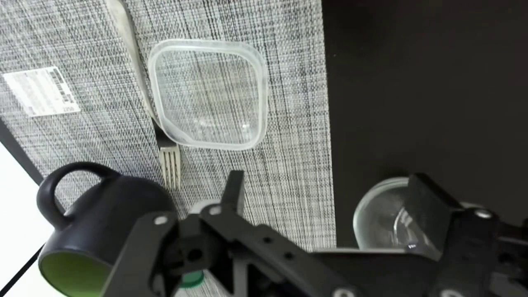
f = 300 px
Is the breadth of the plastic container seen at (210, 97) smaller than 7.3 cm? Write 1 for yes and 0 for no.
0
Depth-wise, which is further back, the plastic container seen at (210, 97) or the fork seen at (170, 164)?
fork
